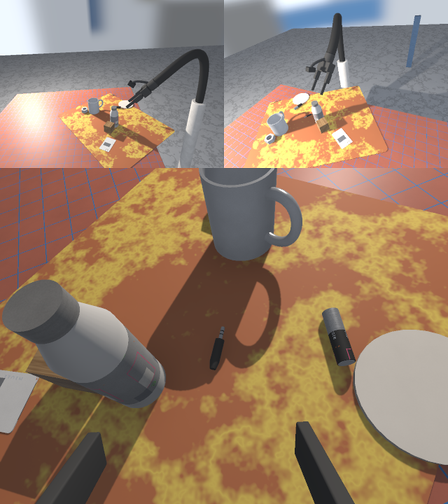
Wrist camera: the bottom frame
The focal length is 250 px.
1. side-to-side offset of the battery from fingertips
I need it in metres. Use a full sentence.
Taken left-right from the claw, the battery is located 0.108 metres to the right.
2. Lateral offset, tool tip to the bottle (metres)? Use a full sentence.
The left/right displacement of the bottle relative to the tool tip is 0.064 metres to the left.
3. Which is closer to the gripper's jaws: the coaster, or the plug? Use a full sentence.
The fingertips lie closer to one of the coaster and the plug: the plug.
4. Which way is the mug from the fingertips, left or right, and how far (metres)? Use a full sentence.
The lateral shift required before the jaws line up with the mug is 0.035 metres to the right.
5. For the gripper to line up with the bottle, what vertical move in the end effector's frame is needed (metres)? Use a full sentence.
Aligning the fingers with the bottle, as seen in the wrist camera, takes a vertical move of 0.028 metres up.
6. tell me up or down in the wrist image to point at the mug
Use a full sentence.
To point right at the mug, the image-frame shift for the gripper is up.
